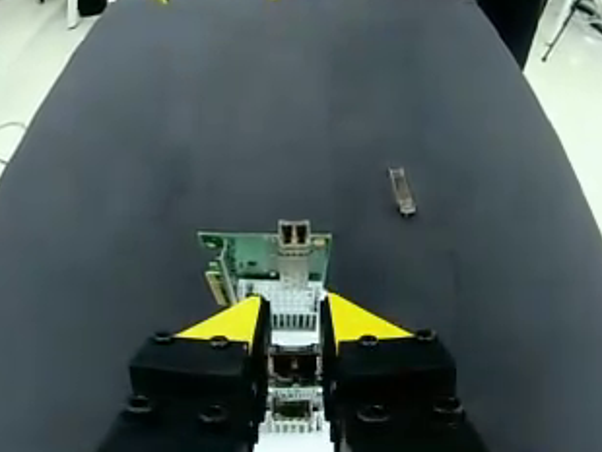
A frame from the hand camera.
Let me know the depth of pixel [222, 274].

around 8.7 in

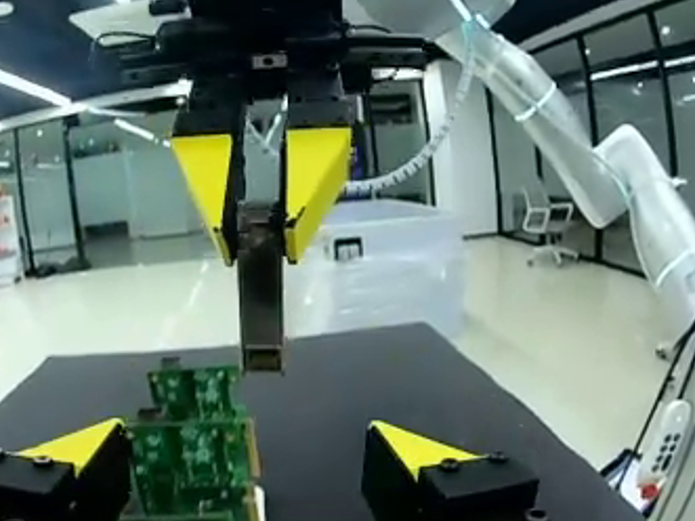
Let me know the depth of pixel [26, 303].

around 152.1 in

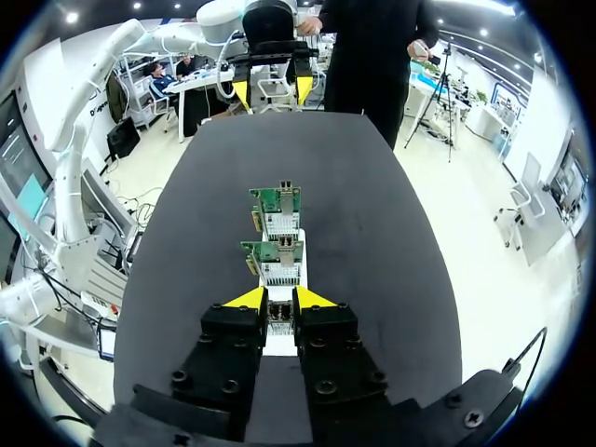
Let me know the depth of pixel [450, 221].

around 50.1 in

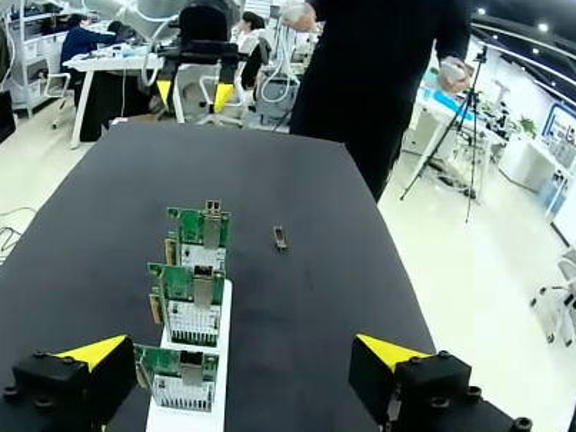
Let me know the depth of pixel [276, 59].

around 114.0 in

